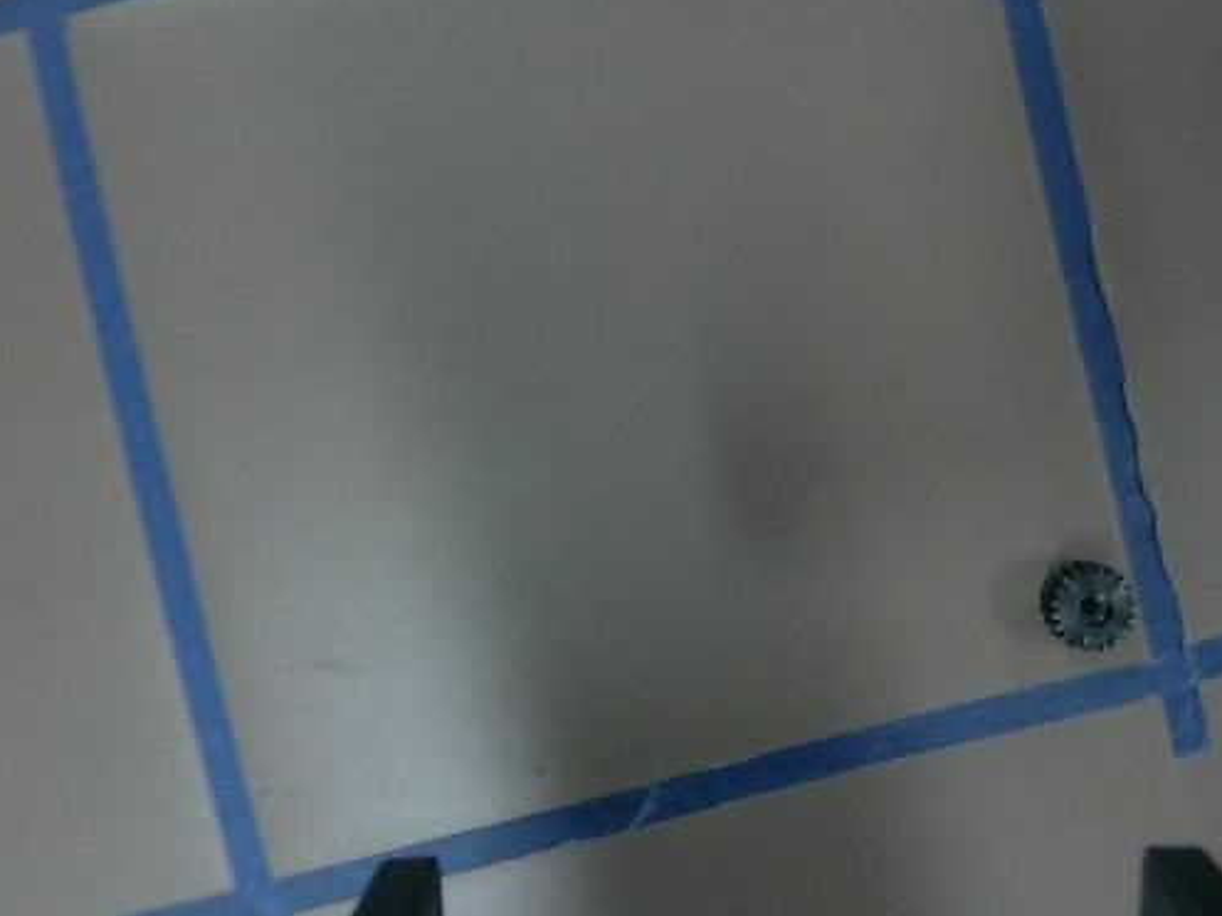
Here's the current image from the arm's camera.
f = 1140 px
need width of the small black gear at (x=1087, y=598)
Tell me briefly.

2.3 centimeters, roughly.

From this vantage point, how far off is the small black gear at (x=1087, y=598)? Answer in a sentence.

It's 28.9 centimeters away.

